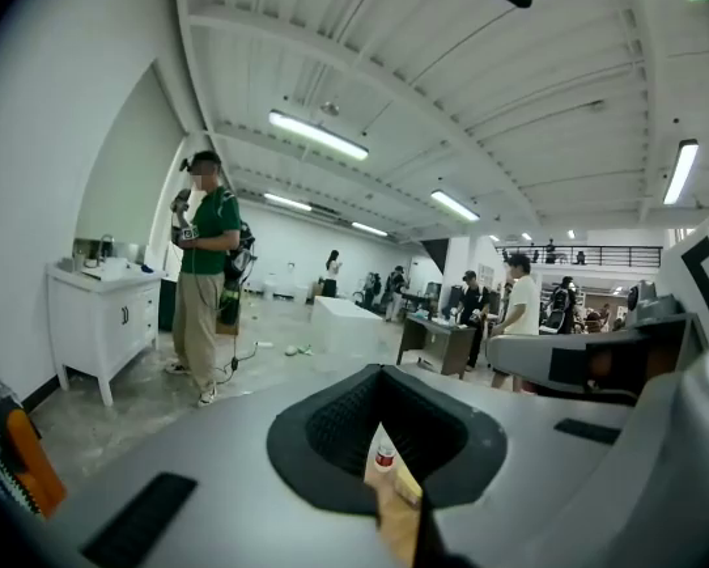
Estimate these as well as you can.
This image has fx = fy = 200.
Prompt: Say whether the spot at 327,227 is located less than 22 ft from the camera that shot this.
Response: yes

Prompt: Check the photo: how much farther is the spot at 327,187 than the spot at 406,85, in feet? Roughly is fine. Number only.
Response: 9

Prompt: Given the spot at 397,265 and the spot at 483,187, return the one farther from the camera.
Response: spot at 397,265

Prompt: In the actual world, the spot at 327,187 is how far from the spot at 406,85, in feet? Roughly is fine. Number only.
Response: 10

Prompt: Find the depth of the spot at 274,323. Use feet. Roughly is fine. Number only.
Response: 11

Prompt: Say the depth of the spot at 213,142. Use feet. Roughly is fine. Number only.
Response: 8

Prompt: How far does the spot at 327,227 sit from the spot at 397,265, in feet? Roughly is fine. Number only.
Response: 7

